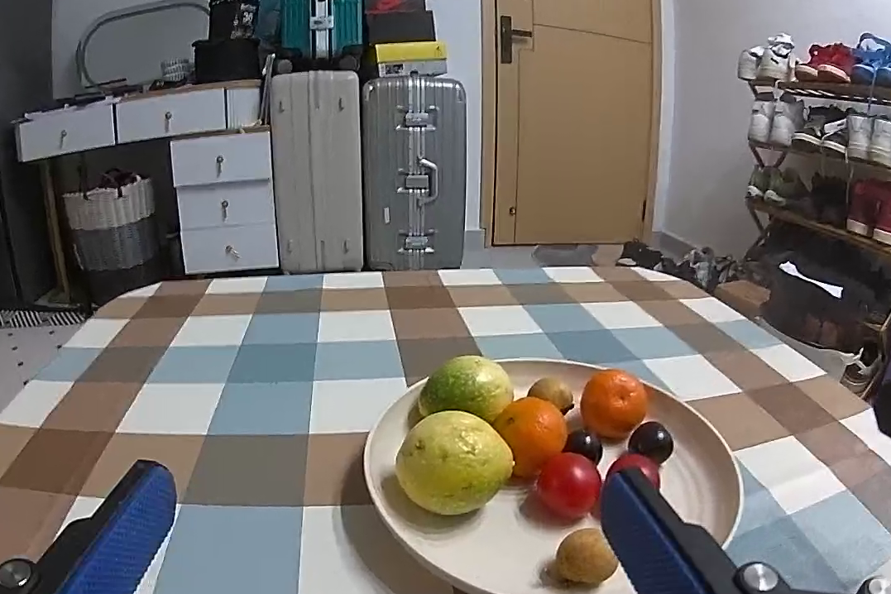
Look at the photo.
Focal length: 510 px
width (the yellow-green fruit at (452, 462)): 48 mm
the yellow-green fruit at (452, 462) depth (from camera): 210 mm
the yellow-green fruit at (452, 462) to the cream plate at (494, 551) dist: 48 mm
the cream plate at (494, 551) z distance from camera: 208 mm
